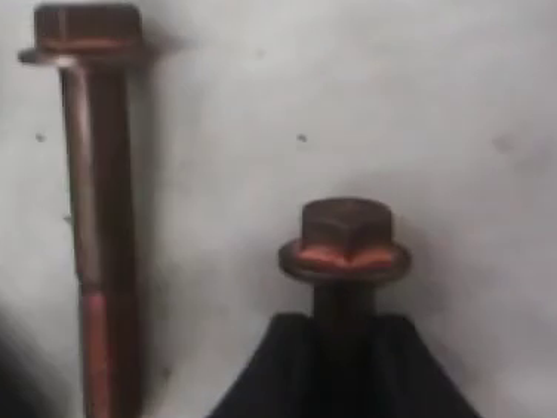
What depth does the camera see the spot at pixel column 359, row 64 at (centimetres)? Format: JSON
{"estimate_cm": 11.3}
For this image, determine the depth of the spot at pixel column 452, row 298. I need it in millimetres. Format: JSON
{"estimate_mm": 117}
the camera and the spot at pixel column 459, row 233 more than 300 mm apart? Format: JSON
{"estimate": false}
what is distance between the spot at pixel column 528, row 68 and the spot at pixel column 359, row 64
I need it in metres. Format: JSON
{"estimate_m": 0.026}
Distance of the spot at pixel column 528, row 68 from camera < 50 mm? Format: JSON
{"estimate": false}
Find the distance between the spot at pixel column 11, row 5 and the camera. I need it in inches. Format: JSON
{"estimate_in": 4.8}
